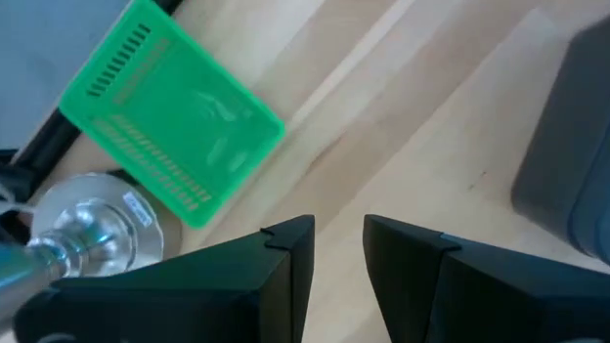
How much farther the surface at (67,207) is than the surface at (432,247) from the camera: 0.191 m.
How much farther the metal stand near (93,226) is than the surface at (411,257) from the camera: 0.178 m.
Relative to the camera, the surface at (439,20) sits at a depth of 0.268 m.
